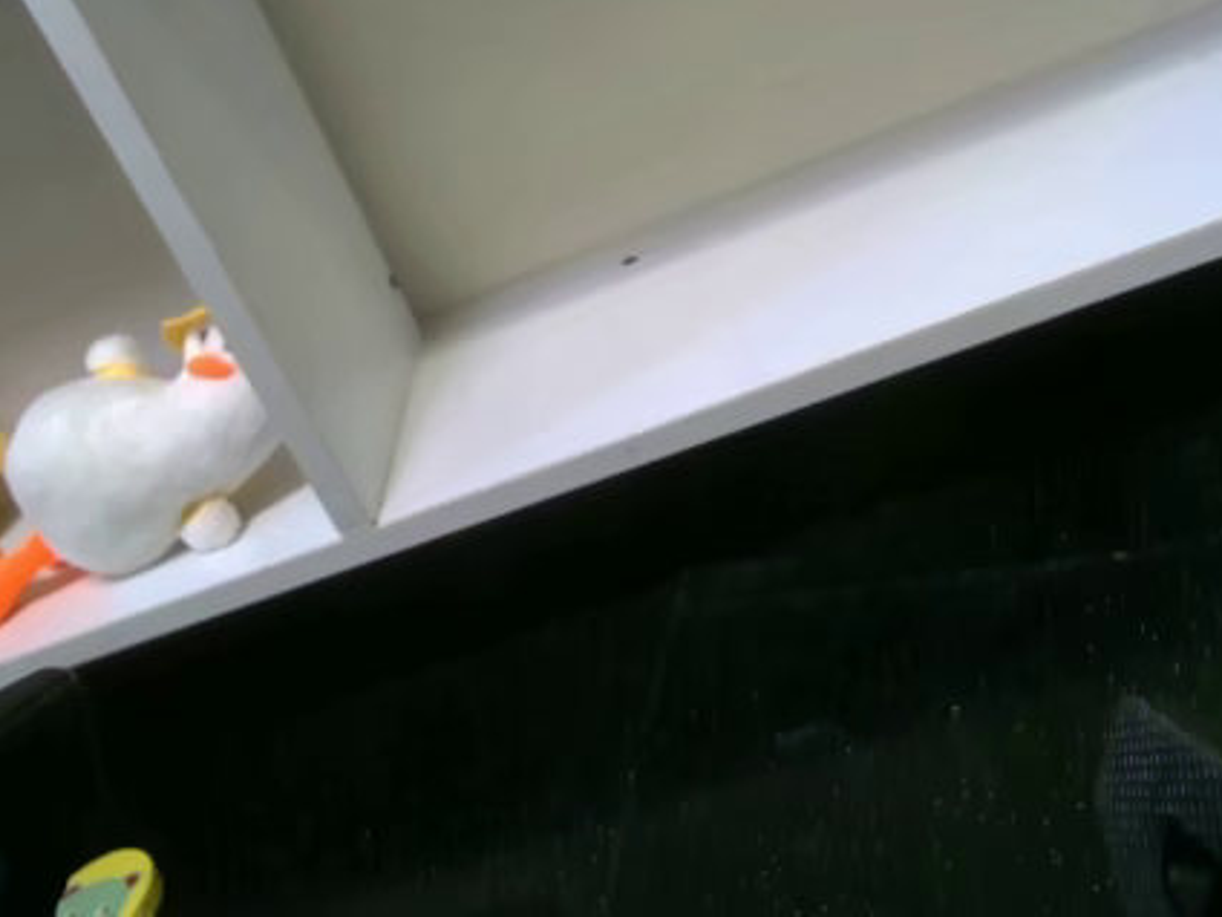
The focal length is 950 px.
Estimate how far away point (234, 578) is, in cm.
33.5
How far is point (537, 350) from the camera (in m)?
0.40
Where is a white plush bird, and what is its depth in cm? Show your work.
Pixel: (136, 445)
Opposite edges: (56, 387), (123, 571)
Size in pixels = √((123 − 56)² + (571 − 387)²) = 196 px
Physical size ≈ 7.4 cm
Distance from the camera = focal length × physical size ÷ size in pixels = 950 × 7.4 ÷ 196 = 35.9 cm
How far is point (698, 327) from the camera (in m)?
0.36
